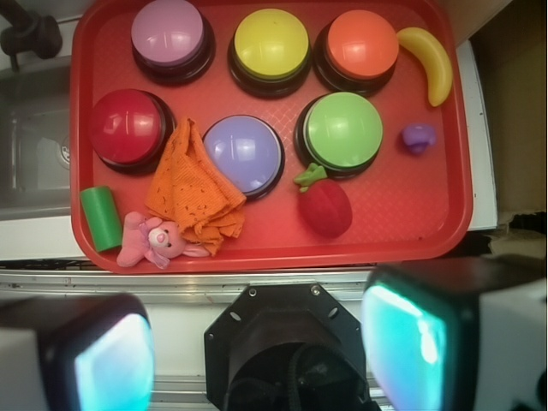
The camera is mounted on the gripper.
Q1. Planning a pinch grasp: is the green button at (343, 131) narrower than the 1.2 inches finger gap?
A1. Nope.

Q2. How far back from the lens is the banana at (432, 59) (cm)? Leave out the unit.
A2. 27.3

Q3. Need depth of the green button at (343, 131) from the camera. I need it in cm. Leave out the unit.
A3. 25.7

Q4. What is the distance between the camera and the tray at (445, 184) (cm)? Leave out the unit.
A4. 29.3

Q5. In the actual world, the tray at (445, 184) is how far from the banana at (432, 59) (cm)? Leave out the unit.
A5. 13.0

